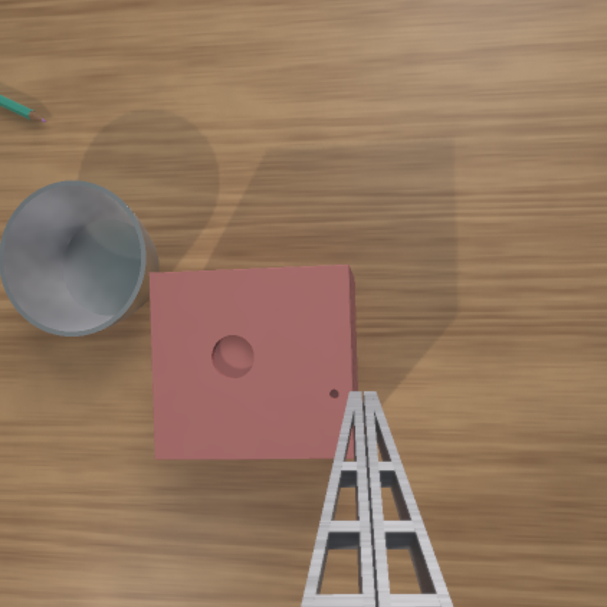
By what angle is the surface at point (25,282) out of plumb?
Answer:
15 degrees.
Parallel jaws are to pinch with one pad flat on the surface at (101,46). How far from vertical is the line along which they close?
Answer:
0 degrees.
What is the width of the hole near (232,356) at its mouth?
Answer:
1.1 inches.
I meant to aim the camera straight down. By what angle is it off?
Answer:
10 degrees.
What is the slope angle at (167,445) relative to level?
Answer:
0 degrees.
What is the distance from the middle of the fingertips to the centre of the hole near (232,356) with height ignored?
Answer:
3.4 inches.
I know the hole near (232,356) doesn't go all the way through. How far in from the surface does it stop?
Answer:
0.2 inches.
